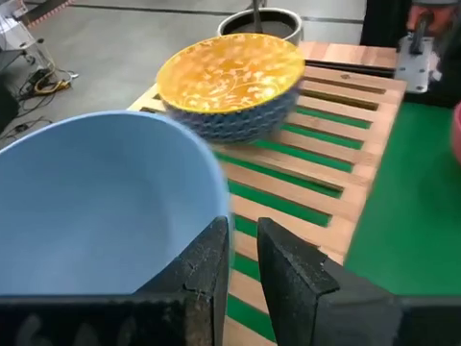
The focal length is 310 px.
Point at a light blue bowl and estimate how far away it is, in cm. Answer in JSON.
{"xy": [79, 210], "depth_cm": 19.6}
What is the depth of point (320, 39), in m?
2.326
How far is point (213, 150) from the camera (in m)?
0.275
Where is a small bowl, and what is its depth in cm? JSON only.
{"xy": [228, 81], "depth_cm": 28.3}
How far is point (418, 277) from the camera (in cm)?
33.8
